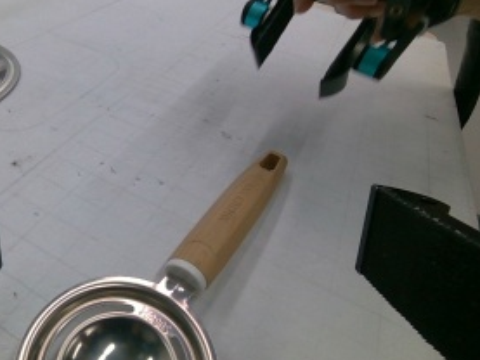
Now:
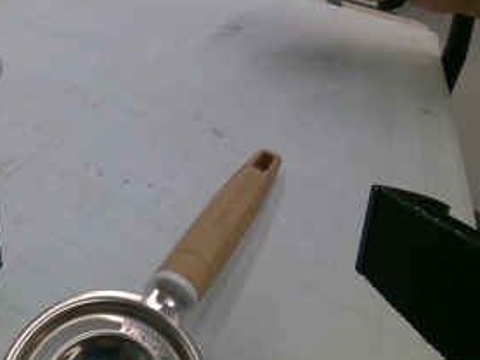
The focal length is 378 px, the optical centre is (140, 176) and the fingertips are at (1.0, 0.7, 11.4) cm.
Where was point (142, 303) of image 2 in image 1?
[153, 289]
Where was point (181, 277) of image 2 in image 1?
[190, 264]
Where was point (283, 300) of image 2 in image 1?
[287, 290]
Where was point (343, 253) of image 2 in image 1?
[346, 249]
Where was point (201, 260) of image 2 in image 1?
[210, 250]
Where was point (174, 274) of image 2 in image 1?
[183, 262]
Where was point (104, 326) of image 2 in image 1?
[117, 308]
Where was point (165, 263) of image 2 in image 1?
[175, 253]
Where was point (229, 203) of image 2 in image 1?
[236, 199]
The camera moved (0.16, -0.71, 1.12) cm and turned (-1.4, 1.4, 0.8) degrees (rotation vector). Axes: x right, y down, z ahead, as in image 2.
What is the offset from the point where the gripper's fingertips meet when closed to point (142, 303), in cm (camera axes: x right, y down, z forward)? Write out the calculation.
In image 1: (153, 289)
Lens distortion: small
With the camera's turn undone = (153, 289) rotated by (1.4, -1.4, -0.8) degrees = (145, 279)
Parallax in y = 279 − 303 = -24 px
Pixels from centre = 279 − 176 = 103 px
Depth = (focal length × move down − pixels from centre × move ahead) ÷ parallax = (378 × (-0.71) − 103 × 1.12) ÷ (-24) = (-268.38 − 115.36) ÷ (-24) = -383.74 ÷ (-24) = 16.0 cm
Right of the camera = (x − centre x) × depth ÷ focal length = (142 − 140) × 16.0 ÷ 378 = 0.1 cm
Down from the camera = (y − centre y) × depth ÷ focal length = (303 − 176) × 16.0 ÷ 378 = 5.4 cm
From the fingertips = (right, down, depth) − fingertips = (0.1, 5.4, 16.0) − (1.0, 0.7, 11.4) = (-0.9, 4.7, 4.6) cm
Between the fingers? no
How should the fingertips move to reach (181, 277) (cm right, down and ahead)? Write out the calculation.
In image 1: (190, 264)
Lens distortion: small
With the camera's turn undone = (190, 264) rotated by (1.4, -1.4, -0.8) degrees = (182, 253)
Parallax in y = 253 − 277 = -24 px
Pixels from centre = 253 − 176 = 77 px
Depth = (focal length × move down − pixels from centre × move ahead) ÷ parallax = (378 × (-0.71) − 77 × 1.12) ÷ (-24) = (-268.38 − 86.24) ÷ (-24) = -354.62 ÷ (-24) = 14.8 cm
Right of the camera = (x − centre x) × depth ÷ focal length = (181 − 140) × 14.8 ÷ 378 = 1.6 cm
Down from the camera = (y − centre y) × depth ÷ focal length = (277 − 176) × 14.8 ÷ 378 = 4.0 cm
From the fingertips = (right, down, depth) − fingertips = (1.6, 4.0, 14.8) − (1.0, 0.7, 11.4) = (0.6, 3.3, 3.4) cm
Between the fingers? no
